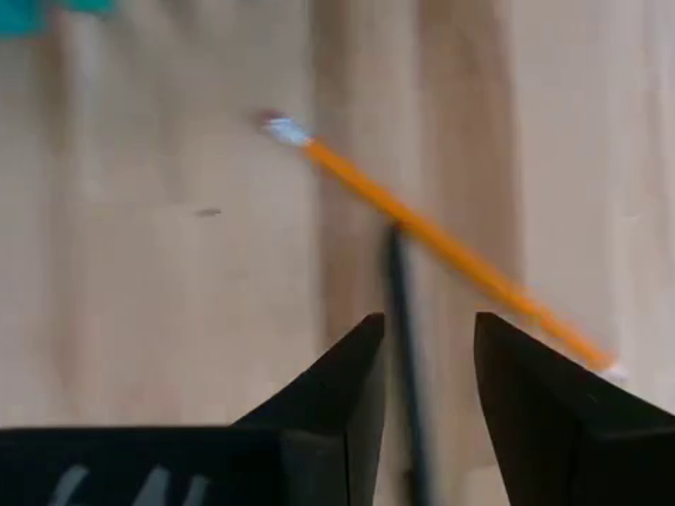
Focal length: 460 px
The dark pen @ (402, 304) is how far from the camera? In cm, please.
18.7
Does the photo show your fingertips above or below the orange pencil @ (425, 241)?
below
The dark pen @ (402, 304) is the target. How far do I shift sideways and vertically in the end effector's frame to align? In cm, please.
left 0.6 and down 2.9
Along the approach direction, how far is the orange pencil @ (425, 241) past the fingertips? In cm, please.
8.3
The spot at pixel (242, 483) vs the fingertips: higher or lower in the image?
lower
